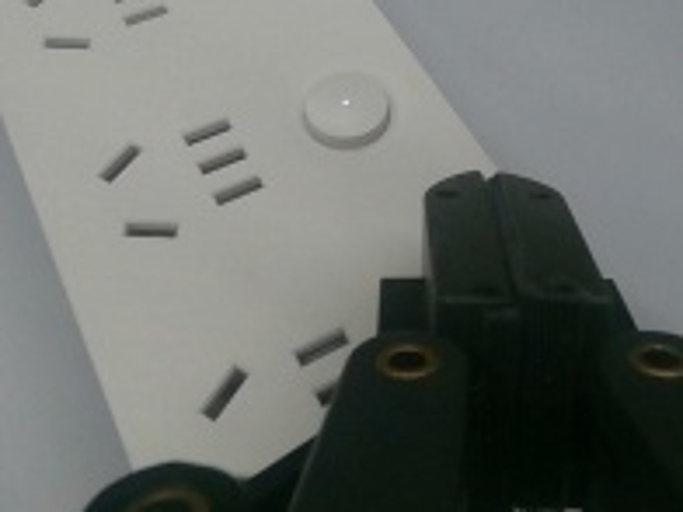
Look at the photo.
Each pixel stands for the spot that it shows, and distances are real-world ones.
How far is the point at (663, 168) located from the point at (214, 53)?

9.8 cm.

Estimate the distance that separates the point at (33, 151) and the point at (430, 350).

7.8 cm.

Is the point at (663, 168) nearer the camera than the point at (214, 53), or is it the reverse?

The point at (214, 53).

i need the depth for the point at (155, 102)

12.5 cm.

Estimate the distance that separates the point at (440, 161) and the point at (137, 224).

4.7 cm.

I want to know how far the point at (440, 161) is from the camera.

12.0 cm.

